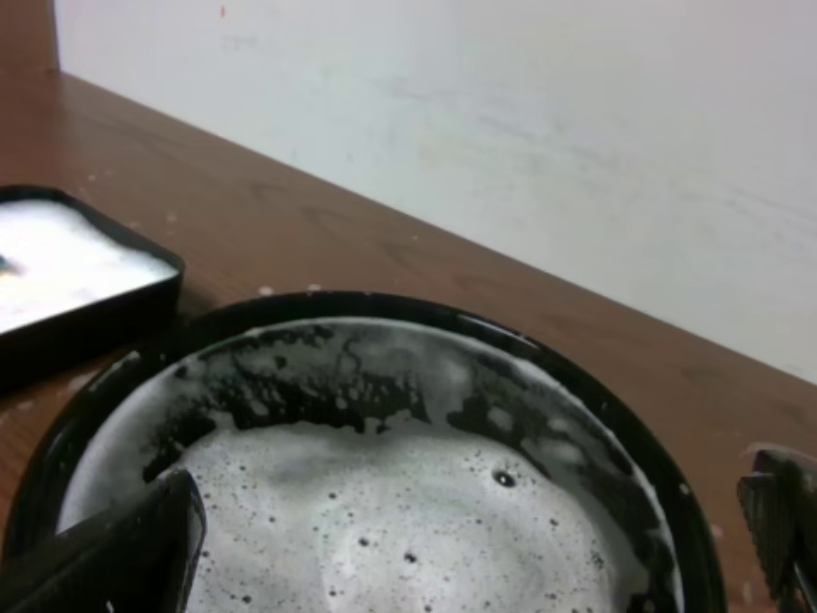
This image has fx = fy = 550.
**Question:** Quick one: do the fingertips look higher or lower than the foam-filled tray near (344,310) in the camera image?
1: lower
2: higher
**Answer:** 1

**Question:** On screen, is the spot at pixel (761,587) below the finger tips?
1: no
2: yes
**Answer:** 2

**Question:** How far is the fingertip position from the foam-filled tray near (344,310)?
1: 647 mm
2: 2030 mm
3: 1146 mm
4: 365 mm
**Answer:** 4

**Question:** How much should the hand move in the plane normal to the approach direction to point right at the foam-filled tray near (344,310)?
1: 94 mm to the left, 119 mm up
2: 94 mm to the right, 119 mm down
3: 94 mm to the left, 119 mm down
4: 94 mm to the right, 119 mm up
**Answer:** 3

